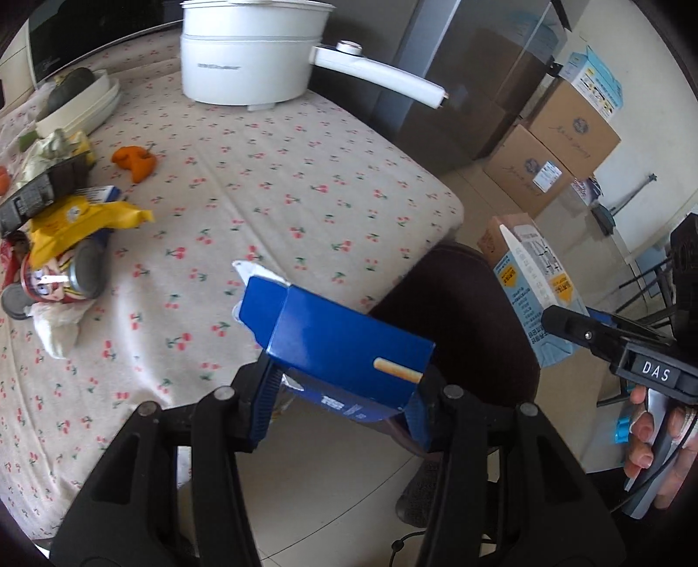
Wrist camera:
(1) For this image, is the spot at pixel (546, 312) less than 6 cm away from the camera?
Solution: No.
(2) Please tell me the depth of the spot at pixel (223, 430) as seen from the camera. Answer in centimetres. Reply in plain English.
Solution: The camera is separated from the spot at pixel (223, 430) by 6.1 cm.
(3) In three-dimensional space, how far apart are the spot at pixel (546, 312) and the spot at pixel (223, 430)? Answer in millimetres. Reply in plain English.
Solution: The straight-line distance between the spot at pixel (546, 312) and the spot at pixel (223, 430) is 186 mm.
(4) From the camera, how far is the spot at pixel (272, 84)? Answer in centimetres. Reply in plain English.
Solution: In this image, the depth of the spot at pixel (272, 84) is roughly 30.0 cm.
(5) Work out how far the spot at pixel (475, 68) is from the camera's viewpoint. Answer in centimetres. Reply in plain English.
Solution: Measured from the camera, the spot at pixel (475, 68) is 38.4 cm away.
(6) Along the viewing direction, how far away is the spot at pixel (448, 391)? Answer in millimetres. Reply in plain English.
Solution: From the viewpoint of this photo, the spot at pixel (448, 391) is 78 mm away.
